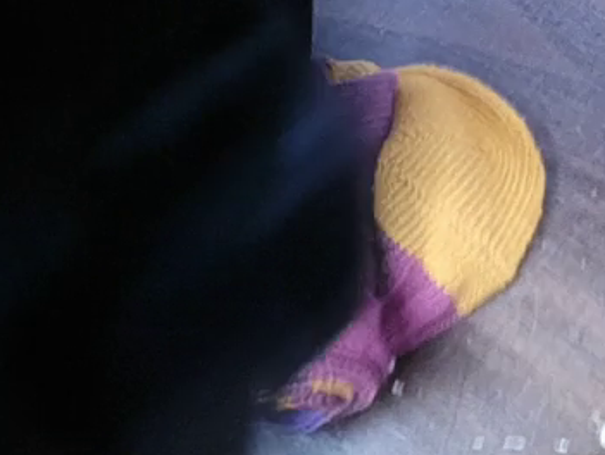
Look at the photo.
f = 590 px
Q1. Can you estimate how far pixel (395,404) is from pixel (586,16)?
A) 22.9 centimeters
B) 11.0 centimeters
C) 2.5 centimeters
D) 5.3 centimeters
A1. B

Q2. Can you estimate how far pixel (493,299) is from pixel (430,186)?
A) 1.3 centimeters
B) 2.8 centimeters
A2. B

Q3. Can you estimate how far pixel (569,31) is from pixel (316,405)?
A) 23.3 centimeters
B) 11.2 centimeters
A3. B

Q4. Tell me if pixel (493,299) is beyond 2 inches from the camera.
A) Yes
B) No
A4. A

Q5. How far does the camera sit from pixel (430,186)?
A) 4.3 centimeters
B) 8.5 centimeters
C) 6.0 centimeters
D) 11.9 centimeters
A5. D

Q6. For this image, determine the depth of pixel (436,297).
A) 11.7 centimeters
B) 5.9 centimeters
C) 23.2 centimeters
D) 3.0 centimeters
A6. A

